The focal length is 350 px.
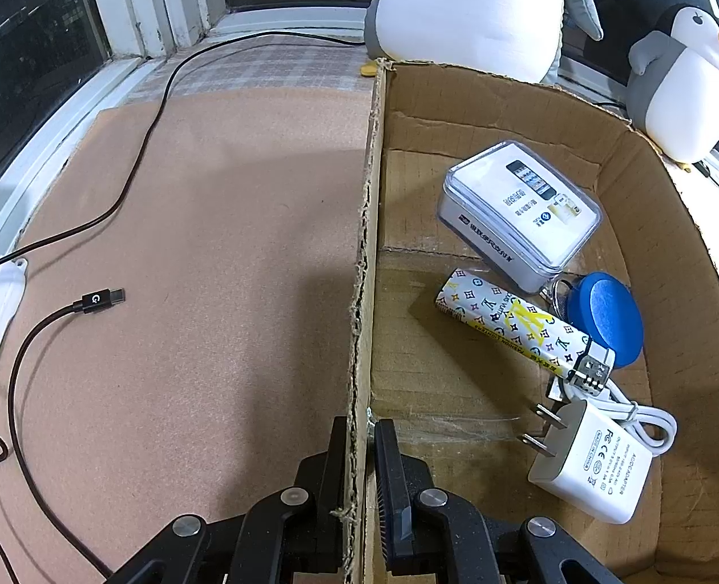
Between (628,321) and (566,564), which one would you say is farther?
(628,321)

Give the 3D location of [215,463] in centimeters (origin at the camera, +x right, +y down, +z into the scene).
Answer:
(-6.0, 6.8, 12.3)

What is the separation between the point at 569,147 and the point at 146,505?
1.006 feet

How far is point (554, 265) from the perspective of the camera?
0.14m

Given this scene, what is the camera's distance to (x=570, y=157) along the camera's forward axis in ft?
0.63

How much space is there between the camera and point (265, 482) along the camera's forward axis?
0.12 m

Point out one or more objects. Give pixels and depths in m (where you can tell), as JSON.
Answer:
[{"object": "white plastic case", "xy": [520, 209], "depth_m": 0.150}, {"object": "black USB cable", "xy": [93, 301]}, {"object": "white charger", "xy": [590, 460], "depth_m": 0.097}, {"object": "open cardboard box", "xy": [664, 266]}, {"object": "blue round disc", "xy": [610, 318], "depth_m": 0.139}, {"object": "pink mat", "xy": [219, 231], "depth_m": 0.178}]

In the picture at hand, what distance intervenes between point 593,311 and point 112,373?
0.23 meters

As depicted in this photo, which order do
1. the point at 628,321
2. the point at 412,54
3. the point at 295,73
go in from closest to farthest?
1. the point at 628,321
2. the point at 412,54
3. the point at 295,73

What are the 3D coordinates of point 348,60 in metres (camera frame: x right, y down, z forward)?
(-0.011, -0.229, 0.291)

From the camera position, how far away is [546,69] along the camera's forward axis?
23.9 cm

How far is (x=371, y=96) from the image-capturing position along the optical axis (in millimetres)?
249

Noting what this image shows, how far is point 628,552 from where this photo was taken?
9.5 cm

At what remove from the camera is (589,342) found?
12.4cm

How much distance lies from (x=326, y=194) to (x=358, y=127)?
7.1cm

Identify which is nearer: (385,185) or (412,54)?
(385,185)

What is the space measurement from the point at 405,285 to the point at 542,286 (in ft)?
0.22

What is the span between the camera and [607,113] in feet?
0.52
